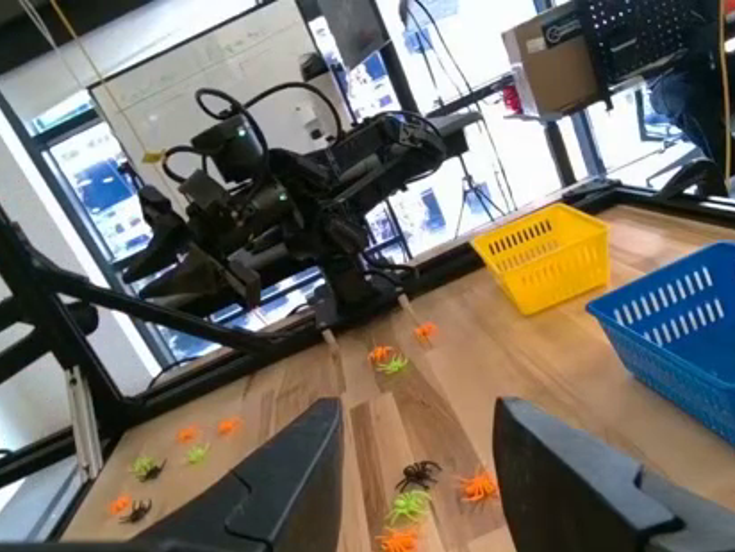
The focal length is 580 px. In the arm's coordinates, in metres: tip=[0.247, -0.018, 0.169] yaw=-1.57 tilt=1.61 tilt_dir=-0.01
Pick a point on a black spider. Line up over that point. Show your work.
Black spider: pixel (418, 472)
Going straight down, the gripper lands: below the image
Error right in the image ≈ -0.053 m
Error up in the image ≈ 0.268 m
Image right, in the arm's axes = (cos(yaw), sin(yaw)) = (cos(-1.57), sin(-1.57)) = (0.001, -1.000)
Image up, in the arm's axes = (-sin(yaw), cos(yaw)) = (1.000, 0.001)
Move = error right × image right + error up × image up = -0.053 × (0.001, -1.000) + 0.268 × (1.000, 0.001) = (0.268, 0.053) m
Goal = tip + move = (0.247, -0.018) + (0.268, 0.053) = (0.515, 0.035) m
Length of the move = √(0.268² + 0.053²) = 0.273 m
Lined up before moving (within 0.02 m)? 0.273 ≥ 0.02, so no
